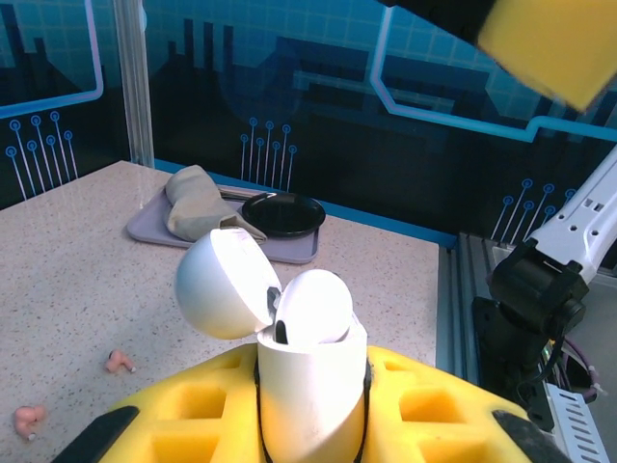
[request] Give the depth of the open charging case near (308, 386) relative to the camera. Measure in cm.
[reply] 6.3 centimetres
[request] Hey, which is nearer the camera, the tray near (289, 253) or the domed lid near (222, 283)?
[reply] the domed lid
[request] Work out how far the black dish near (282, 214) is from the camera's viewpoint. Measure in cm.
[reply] 68.1 centimetres
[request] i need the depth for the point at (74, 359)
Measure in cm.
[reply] 39.0 centimetres
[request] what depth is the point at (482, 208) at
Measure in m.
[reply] 0.710 metres
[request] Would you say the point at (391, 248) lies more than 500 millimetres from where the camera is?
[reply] yes
